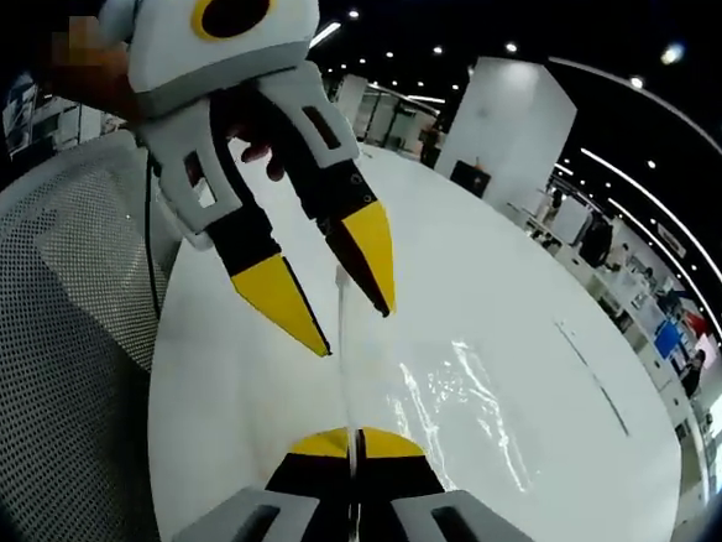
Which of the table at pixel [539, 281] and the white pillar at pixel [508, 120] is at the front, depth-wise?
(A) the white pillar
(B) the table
(B) the table
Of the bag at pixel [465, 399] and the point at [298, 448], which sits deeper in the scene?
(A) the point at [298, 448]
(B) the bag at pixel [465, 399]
(B) the bag at pixel [465, 399]
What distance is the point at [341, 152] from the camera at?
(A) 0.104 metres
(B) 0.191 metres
(A) 0.104 metres
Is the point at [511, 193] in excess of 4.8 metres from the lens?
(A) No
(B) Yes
(A) No
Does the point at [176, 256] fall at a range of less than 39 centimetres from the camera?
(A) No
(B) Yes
(B) Yes
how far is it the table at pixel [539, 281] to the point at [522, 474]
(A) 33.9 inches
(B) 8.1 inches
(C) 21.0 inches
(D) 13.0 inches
(C) 21.0 inches
